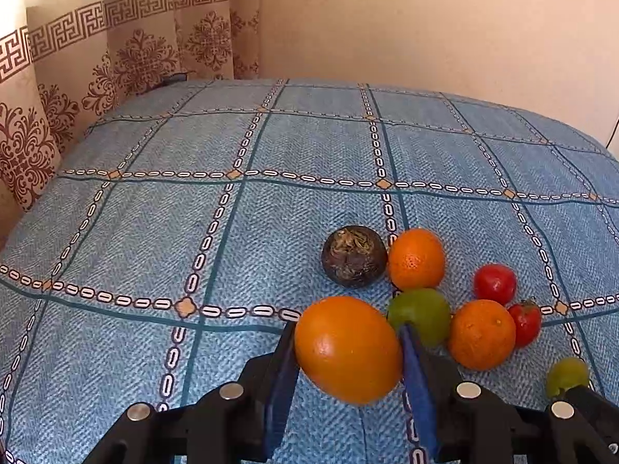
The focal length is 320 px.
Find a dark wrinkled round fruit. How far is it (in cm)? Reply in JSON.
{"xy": [354, 256], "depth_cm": 18.5}
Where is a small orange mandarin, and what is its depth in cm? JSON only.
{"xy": [416, 258], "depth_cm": 17.7}
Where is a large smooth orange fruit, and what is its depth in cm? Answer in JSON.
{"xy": [347, 349], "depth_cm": 9.9}
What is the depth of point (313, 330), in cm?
10.2
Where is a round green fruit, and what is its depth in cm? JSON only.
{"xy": [423, 315], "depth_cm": 15.4}
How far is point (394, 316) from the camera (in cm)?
15.7
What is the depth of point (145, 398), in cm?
12.7
